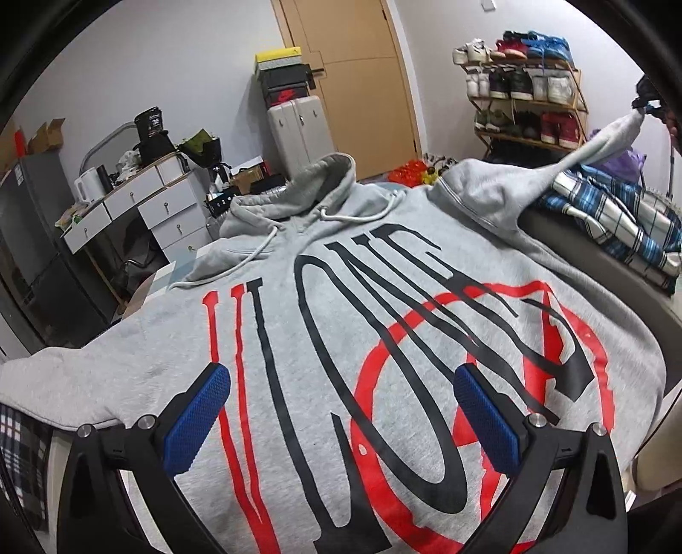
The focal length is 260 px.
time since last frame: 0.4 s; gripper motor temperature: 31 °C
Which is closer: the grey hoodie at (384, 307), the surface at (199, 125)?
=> the grey hoodie at (384, 307)
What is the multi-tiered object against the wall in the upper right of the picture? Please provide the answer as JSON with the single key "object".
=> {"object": "shoe rack"}
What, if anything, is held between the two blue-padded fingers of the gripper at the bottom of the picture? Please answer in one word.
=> Nothing
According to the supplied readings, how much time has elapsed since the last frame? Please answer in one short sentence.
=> The time elapsed since the last frame is 0.4 s.
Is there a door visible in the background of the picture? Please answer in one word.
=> Yes
